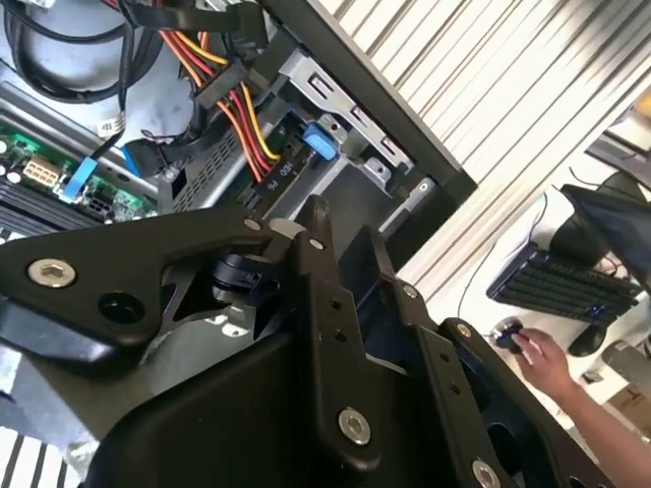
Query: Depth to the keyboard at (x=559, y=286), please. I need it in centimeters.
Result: ~77.6cm
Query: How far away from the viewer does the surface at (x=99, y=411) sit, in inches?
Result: ~2.4in
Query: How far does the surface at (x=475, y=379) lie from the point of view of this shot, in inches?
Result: ~4.1in
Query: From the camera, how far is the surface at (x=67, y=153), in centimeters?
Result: ~29.2cm
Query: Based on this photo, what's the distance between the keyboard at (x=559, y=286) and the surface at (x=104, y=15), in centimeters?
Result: ~82.6cm
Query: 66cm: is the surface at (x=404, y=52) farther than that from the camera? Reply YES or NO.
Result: NO
